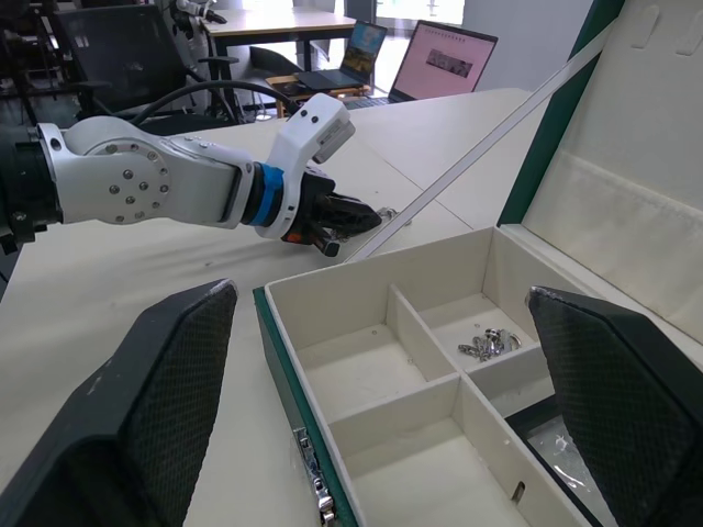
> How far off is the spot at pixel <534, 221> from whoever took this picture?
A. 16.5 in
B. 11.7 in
B
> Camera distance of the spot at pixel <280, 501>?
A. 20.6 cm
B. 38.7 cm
A
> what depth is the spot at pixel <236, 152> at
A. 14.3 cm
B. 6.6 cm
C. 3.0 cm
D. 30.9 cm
D
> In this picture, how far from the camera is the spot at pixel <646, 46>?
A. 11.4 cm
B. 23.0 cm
B
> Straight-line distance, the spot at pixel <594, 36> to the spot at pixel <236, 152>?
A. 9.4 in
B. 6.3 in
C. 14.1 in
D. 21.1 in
A
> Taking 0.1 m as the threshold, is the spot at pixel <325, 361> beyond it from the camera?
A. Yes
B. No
A
